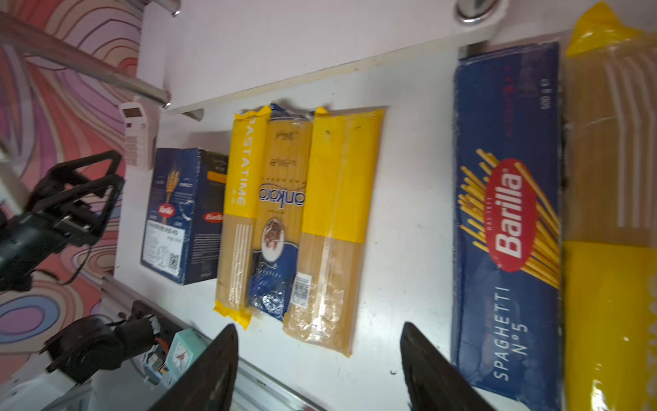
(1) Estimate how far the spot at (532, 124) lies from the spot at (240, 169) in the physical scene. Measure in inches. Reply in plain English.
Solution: The segment joining the spot at (240, 169) and the spot at (532, 124) has a length of 13.1 in.
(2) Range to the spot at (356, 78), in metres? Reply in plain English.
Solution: The spot at (356, 78) lies at roughly 0.300 m from the camera.
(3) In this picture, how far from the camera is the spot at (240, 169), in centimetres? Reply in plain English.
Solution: In camera coordinates, the spot at (240, 169) has a depth of 35.0 cm.
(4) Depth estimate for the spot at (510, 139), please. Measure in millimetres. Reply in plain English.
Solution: Measured from the camera, the spot at (510, 139) is 187 mm away.
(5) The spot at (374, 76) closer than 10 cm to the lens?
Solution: No.
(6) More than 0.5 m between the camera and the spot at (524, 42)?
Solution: No.
